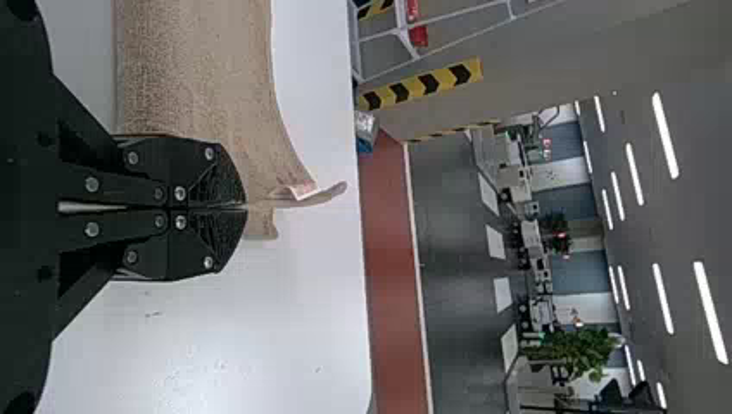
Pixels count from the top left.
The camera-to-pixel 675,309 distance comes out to 629 centimeters.
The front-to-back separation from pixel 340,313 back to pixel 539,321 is 809 centimeters.
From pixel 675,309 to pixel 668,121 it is 331 centimeters.
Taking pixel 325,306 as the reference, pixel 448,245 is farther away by 373 centimeters.
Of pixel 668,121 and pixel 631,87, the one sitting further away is pixel 668,121.
